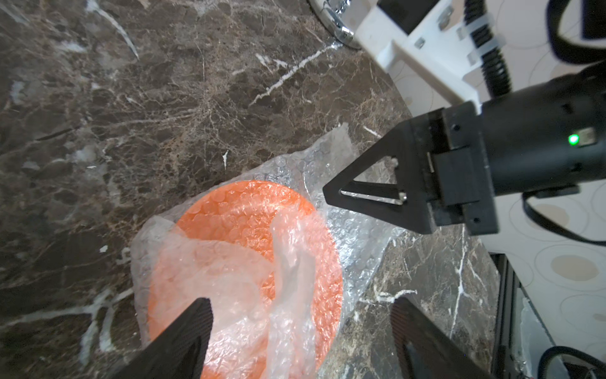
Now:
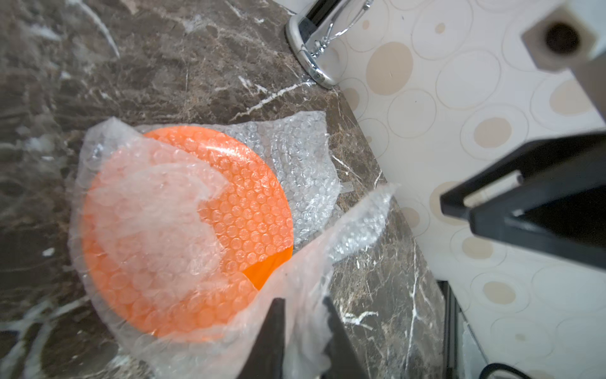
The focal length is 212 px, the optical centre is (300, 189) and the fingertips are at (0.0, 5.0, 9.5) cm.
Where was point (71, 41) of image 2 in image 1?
[95, 51]
